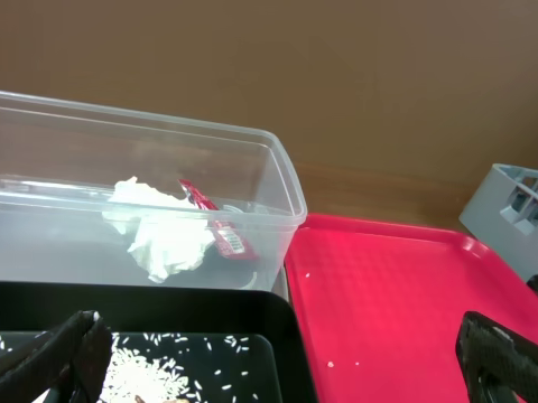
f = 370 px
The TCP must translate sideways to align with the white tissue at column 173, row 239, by 3.2 inches left.
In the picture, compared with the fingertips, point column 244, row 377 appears lower.
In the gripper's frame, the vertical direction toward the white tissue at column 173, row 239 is down.
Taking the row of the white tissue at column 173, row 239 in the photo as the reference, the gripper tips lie below it.
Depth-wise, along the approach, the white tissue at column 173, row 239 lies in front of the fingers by 6.3 inches.
